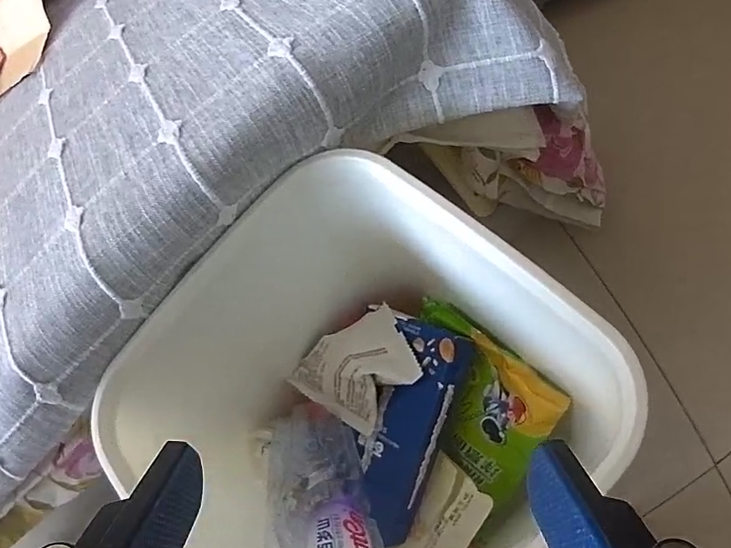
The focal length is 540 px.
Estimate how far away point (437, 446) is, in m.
0.355
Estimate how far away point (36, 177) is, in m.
0.285
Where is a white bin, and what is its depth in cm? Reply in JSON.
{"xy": [207, 375], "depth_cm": 32.7}
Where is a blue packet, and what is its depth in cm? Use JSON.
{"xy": [416, 427], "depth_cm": 35.5}
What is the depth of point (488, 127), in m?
0.310
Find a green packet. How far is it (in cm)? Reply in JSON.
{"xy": [499, 418], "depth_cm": 35.0}
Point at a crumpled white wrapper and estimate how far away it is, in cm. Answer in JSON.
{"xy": [355, 370], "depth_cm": 37.4}
